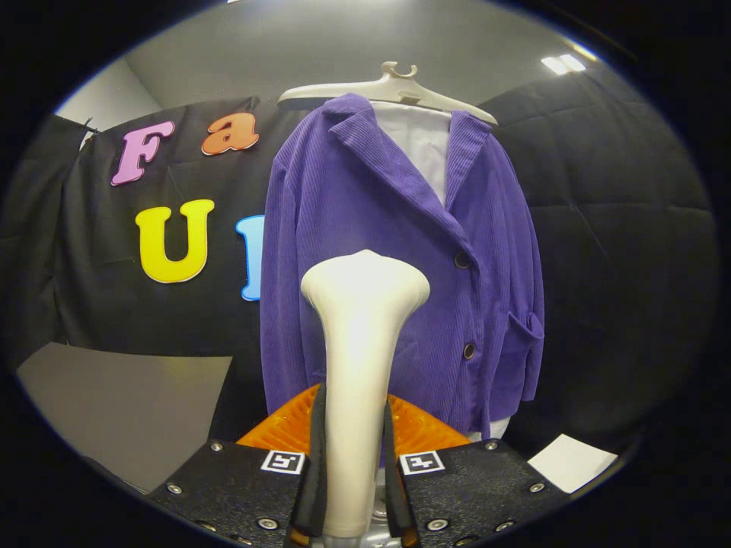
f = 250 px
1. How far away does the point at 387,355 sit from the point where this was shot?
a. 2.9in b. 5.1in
b
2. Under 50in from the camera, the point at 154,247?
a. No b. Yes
b
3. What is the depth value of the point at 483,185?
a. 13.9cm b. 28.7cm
b
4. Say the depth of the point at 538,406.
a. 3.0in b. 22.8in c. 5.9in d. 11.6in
b
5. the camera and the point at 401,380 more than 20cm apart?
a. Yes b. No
a
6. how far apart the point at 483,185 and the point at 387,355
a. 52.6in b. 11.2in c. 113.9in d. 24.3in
b
